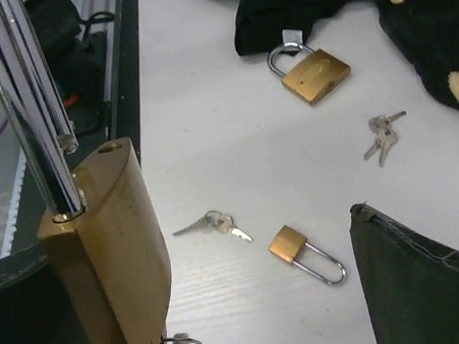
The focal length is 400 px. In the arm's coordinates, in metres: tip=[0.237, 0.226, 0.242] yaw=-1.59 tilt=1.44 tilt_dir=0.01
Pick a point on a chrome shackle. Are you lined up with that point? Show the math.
Chrome shackle: at (13, 84)
Going straight down, the gripper lands at: (293, 324)
Gap right in the picture ~ -0.025 m
Gap up in the picture ~ -0.011 m (measured parallel to the ground, though from here the point appears above the landing spot)
Picture right, in the arm's axes = (cos(yaw), sin(yaw)) = (cos(-1.59), sin(-1.59)) = (-0.019, -1.000)
Picture up, in the arm's axes = (-sin(yaw), cos(yaw)) = (1.000, -0.019)
Move = gap right * picture right + gap up * picture up = -0.025 * (-0.019, -1.000) + (-0.011) * (1.000, -0.019) = (-0.011, 0.025) m
Target = tip + move = (0.237, 0.226) + (-0.011, 0.025) = (0.226, 0.251) m
Length of the move = sqrt((-0.011)**2 + 0.025**2) = 0.027 m
Lined up (within 0.02 m)? 0.027 >= 0.02, so no
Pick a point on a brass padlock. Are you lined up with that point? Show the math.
Brass padlock: at (111, 258)
Going straight down, the gripper lands at: (293, 324)
Gap right in the picture ~ -0.021 m
Gap up in the picture ~ -0.032 m (measured parallel to the ground, though from here the point appears above the landing spot)
Picture right, in the arm's axes = (cos(yaw), sin(yaw)) = (cos(-1.59), sin(-1.59)) = (-0.019, -1.000)
Picture up, in the arm's axes = (-sin(yaw), cos(yaw)) = (1.000, -0.019)
Move = gap right * picture right + gap up * picture up = -0.021 * (-0.019, -1.000) + (-0.032) * (1.000, -0.019) = (-0.032, 0.022) m
Target = tip + move = (0.237, 0.226) + (-0.032, 0.022) = (0.205, 0.248) m
Length of the move = sqrt((-0.032)**2 + 0.022**2) = 0.039 m
Lined up (within 0.02 m)? 0.039 >= 0.02, so no
